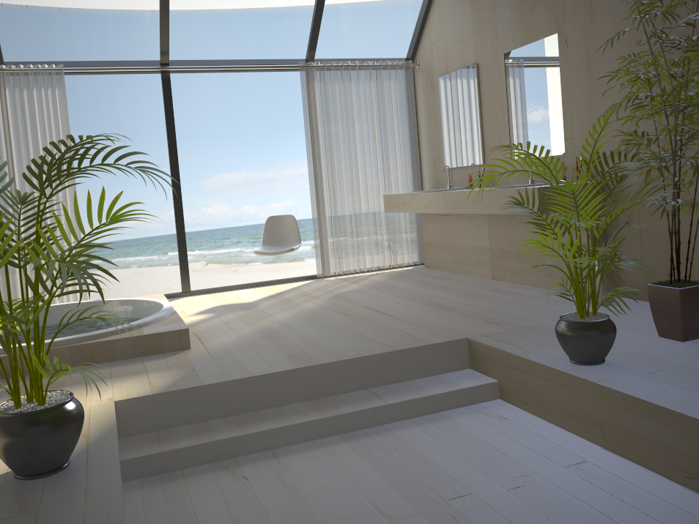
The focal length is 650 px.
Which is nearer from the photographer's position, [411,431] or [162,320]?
[411,431]

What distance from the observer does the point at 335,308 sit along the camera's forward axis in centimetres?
477

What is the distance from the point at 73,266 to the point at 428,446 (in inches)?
65.3

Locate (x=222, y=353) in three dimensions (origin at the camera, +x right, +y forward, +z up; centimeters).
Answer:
(-72, 368, -51)

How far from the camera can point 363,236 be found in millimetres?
6416

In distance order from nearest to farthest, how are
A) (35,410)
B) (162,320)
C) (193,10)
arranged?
(35,410) < (162,320) < (193,10)

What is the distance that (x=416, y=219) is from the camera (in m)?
6.60

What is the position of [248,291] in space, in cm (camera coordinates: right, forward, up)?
(-93, 595, -27)

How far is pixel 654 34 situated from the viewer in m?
2.96

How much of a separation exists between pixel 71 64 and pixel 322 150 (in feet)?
7.71

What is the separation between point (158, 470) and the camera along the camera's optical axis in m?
2.77

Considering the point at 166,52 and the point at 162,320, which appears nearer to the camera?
the point at 162,320

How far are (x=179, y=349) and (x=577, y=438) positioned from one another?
7.29 feet

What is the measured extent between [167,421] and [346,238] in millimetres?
3550

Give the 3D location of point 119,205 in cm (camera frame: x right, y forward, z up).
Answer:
(-548, 1534, 136)

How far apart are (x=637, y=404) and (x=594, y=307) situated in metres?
0.56

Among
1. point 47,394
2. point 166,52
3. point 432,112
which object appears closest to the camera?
point 47,394

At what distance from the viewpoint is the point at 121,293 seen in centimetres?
1550

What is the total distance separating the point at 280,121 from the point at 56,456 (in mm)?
14654

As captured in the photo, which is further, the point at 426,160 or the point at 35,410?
the point at 426,160

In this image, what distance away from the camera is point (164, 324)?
4.01 meters

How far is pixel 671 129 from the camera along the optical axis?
3.05 meters

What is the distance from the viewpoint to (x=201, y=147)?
15.9 m
